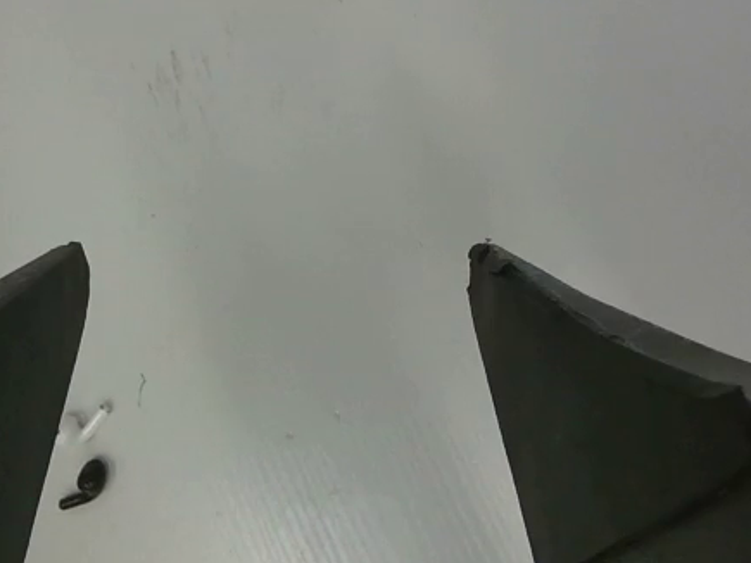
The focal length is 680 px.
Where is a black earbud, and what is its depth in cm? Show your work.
Location: (95, 474)
Opposite edges: (73, 506), (103, 462)
Span in pixels = sqrt((103 - 73)^2 + (506 - 462)^2) = 53 px
True span ≈ 2.8 cm
Depth = focal length * true span / span in pixels = 680 * 2.8 / 53 = 35.9 cm
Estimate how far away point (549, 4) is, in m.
0.332
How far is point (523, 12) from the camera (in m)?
0.335
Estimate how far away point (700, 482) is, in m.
0.068
